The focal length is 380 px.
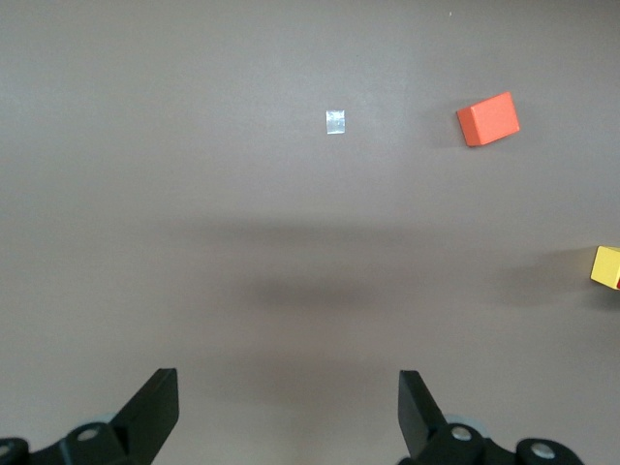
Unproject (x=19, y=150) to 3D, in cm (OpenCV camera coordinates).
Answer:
(-40.7, -11.9, 51.6)

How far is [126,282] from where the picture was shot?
55.4 centimetres

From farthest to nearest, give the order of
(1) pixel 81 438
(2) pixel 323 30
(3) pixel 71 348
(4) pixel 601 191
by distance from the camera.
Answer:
(3) pixel 71 348 > (4) pixel 601 191 > (2) pixel 323 30 > (1) pixel 81 438

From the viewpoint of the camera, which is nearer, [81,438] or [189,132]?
[81,438]

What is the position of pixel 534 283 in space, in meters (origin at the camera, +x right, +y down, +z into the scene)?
(0.321, 0.068, 0.541)

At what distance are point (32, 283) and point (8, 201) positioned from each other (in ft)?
0.408

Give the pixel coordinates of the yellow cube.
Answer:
[607, 268]

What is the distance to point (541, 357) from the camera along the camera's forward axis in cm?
56.6

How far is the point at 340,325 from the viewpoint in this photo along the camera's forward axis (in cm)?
56.1

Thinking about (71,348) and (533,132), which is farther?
(71,348)

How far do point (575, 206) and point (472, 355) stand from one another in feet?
0.847

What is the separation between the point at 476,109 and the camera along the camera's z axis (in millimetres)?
452

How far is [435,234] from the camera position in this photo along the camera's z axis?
20.86 inches

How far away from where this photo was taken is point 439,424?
11.3 centimetres

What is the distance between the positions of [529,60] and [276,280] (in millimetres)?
447

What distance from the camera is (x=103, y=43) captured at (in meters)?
0.485

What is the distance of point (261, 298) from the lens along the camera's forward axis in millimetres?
555

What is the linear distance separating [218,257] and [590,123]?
1.765 feet
